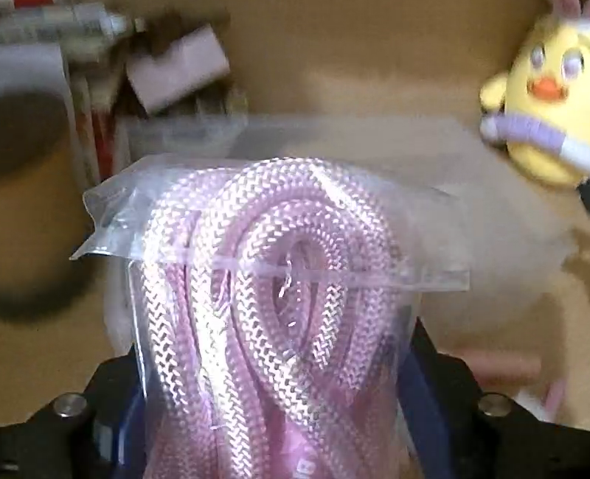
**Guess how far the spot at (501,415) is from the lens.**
7.4 centimetres.

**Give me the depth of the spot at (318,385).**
9.4 centimetres.

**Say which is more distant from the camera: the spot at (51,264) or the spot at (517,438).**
The spot at (51,264).

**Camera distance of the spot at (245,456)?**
8.7 centimetres.

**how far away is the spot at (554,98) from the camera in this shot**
36.1 centimetres.

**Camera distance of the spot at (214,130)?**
29.1 centimetres.

